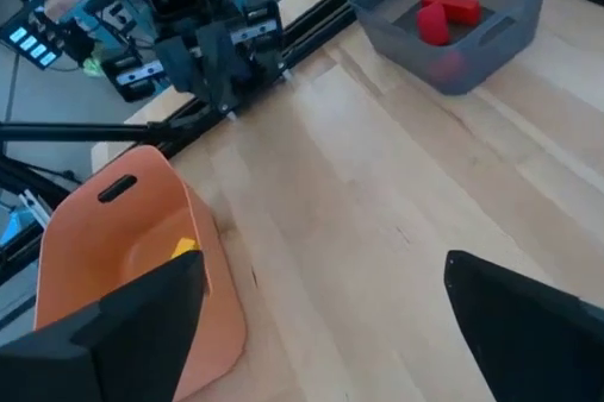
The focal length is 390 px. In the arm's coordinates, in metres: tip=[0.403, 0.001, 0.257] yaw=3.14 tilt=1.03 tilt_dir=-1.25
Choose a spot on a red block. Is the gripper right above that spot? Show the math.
Red block: at (431, 16)
Going straight down, the gripper lands at: (462, 384)
Offset right in the image ≈ 0.062 m (measured parallel to the ground, though from here the point appears left of the landing spot)
Offset up in the image ≈ 0.392 m
Image right, in the arm's axes = (cos(yaw), sin(yaw)) = (cos(3.14), sin(3.14)) = (-1.000, 0.002)
Image up, in the arm's axes = (-sin(yaw), cos(yaw)) = (-0.002, -1.000)
Move = offset right × image right + offset up × image up = 0.062 × (-1.000, 0.002) + 0.392 × (-0.002, -1.000) = (-0.063, -0.392) m
Target = tip + move = (0.403, 0.001) + (-0.063, -0.392) = (0.340, -0.391) m
Length of the move = √((-0.063)² + (-0.392)²) = 0.397 m
Lined up (within 0.02 m)? 0.397 ≥ 0.02, so no
